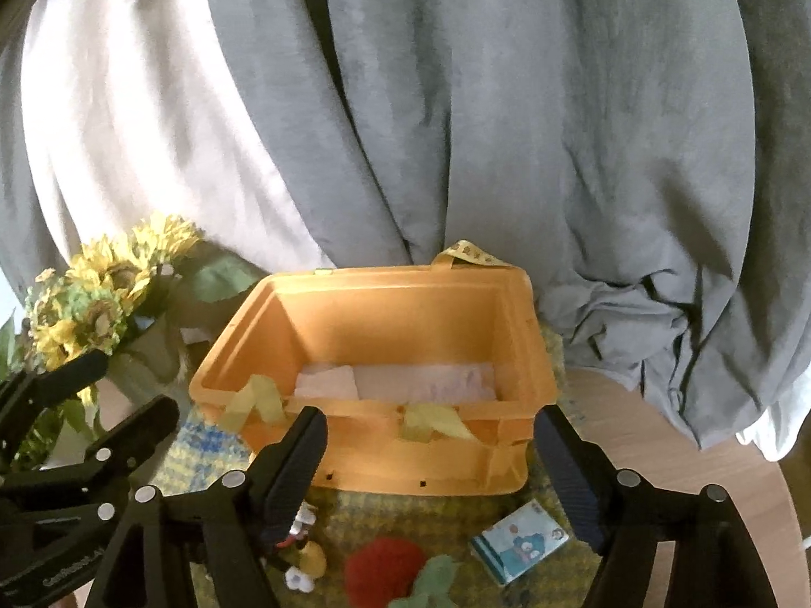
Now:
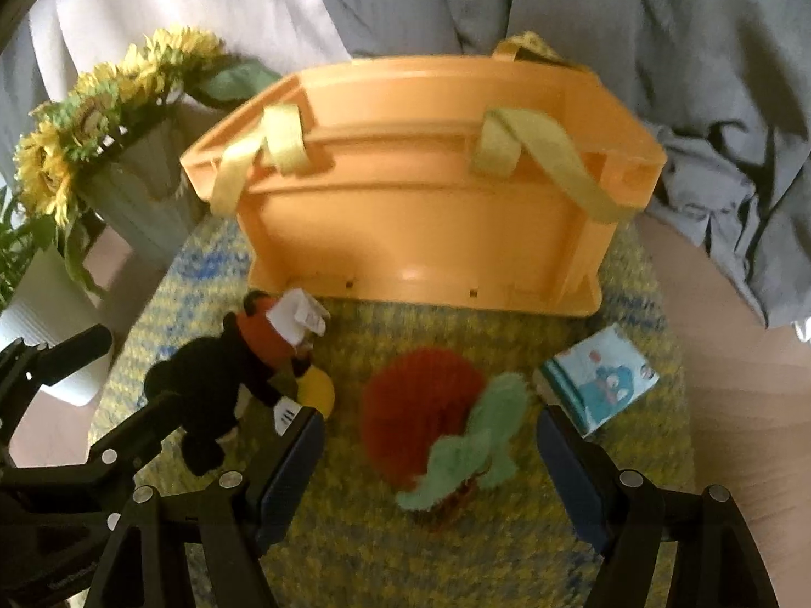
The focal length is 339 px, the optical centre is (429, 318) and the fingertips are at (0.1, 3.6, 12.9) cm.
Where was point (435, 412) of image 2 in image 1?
[389, 584]
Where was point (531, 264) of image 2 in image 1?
[463, 464]
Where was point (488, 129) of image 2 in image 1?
[409, 415]
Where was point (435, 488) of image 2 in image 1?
out of view
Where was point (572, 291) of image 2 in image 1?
[501, 476]
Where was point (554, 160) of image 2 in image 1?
[456, 437]
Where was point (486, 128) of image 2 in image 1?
[407, 414]
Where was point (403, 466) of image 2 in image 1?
out of view
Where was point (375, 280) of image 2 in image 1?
[348, 475]
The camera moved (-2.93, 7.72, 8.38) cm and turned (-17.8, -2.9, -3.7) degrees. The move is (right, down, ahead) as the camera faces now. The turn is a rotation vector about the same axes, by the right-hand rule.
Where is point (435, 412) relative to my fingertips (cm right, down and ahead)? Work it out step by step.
In image 1: (389, 584)
Lens distortion: too large to triangulate
Depth ≈ 14.8 cm
Right of the camera = (x − centre x) × depth ÷ focal length = (435 − 429) × 14.8 ÷ 339 = 0.3 cm
Down from the camera = (y − centre y) × depth ÷ focal length = (412 − 318) × 14.8 ÷ 339 = 4.1 cm
From the fingertips = (right, down, depth) − fingertips = (0.3, 4.1, 14.8) − (0.1, 3.6, 12.9) = (0.2, 0.5, 1.9) cm
Between the fingers? no
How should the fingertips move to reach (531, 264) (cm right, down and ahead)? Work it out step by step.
In image 1: (463, 464)
Lens distortion: too large to triangulate
Depth ≈ 21.7 cm
Right of the camera ≈ 6.8 cm
Down from the camera ≈ -3.6 cm
From the fingertips = (right, down, depth) − fingertips = (6.8, -3.6, 21.7) − (0.1, 3.6, 12.9) = (6.7, -7.2, 8.8) cm
Between the fingers? no
